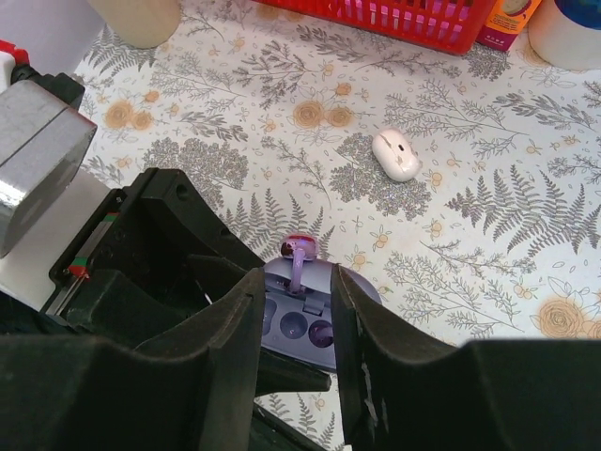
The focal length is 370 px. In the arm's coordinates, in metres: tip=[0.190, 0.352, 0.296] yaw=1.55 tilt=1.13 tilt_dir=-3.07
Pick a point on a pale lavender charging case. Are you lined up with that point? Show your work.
Pale lavender charging case: pixel (297, 321)
Where the gripper would land if it went straight down: (305, 281)
Error right in the picture ~ -0.008 m
Error up in the picture ~ -0.017 m
Picture right, in the arm's axes = (cos(yaw), sin(yaw)) = (cos(1.55), sin(1.55)) = (0.021, 1.000)
Picture up, in the arm's axes = (-sin(yaw), cos(yaw)) = (-1.000, 0.021)
Move = error right * picture right + error up * picture up = -0.008 * (0.021, 1.000) + (-0.017) * (-1.000, 0.021) = (0.017, -0.008) m
Goal = tip + move = (0.190, 0.352) + (0.017, -0.008) = (0.207, 0.344) m
Distance to move = sqrt(0.017**2 + (-0.008)**2) = 0.019 m
Lined up (within 0.02 m)? 0.019 < 0.02, so yes
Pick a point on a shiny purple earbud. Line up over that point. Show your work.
Shiny purple earbud: pixel (301, 248)
Where the gripper would land if it went straight down: (305, 281)
Error right in the picture ~ -0.001 m
Error up in the picture ~ 0.015 m
Picture right, in the arm's axes = (cos(yaw), sin(yaw)) = (cos(1.55), sin(1.55)) = (0.021, 1.000)
Picture up, in the arm's axes = (-sin(yaw), cos(yaw)) = (-1.000, 0.021)
Move = error right * picture right + error up * picture up = -0.001 * (0.021, 1.000) + 0.015 * (-1.000, 0.021) = (-0.015, -0.001) m
Goal = tip + move = (0.190, 0.352) + (-0.015, -0.001) = (0.175, 0.351) m
Distance to move = sqrt((-0.015)**2 + (-0.001)**2) = 0.015 m
Already lined up (within 0.02 m)? 0.015 < 0.02, so yes
